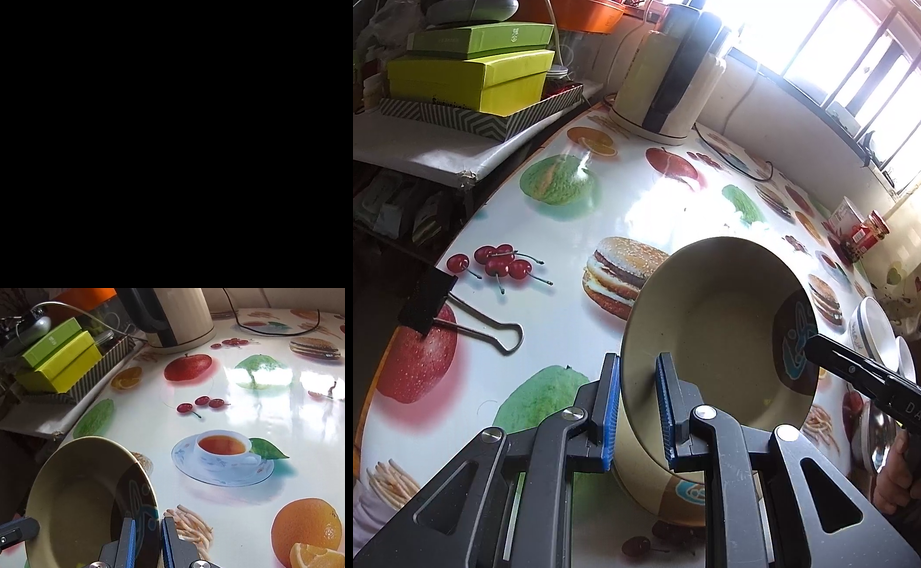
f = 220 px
Query: Which is further off, the spot at (14, 459) or the table at (253, 395)?
Result: The spot at (14, 459), it's more distant.
Query: How far back from the lens is the spot at (132, 373) (m)?
Result: I'd say 0.413 m.
Query: Between the table at (253, 395) and the spot at (14, 459), what's the distance (m)?
Result: About 1.046 m.
